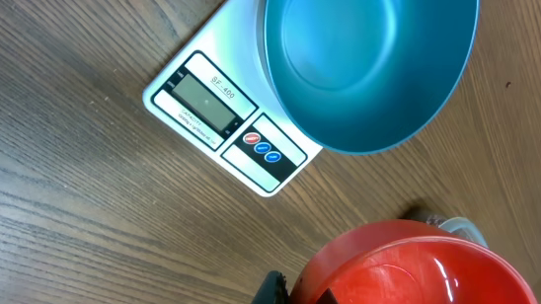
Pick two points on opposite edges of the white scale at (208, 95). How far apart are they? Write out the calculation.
Actual size ~ 14.9 cm
Edge pixels: (192, 40), (315, 155)
Apparent size = sqrt((315 - 192)**2 + (155 - 40)**2) = 168 px
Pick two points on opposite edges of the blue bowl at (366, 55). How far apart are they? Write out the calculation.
Actual size ~ 14.8 cm
Edge pixels: (270, 76), (460, 76)
Apparent size = 460 - 270 = 190 px
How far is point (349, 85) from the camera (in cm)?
28.6
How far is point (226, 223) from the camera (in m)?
0.335
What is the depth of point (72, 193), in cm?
26.1
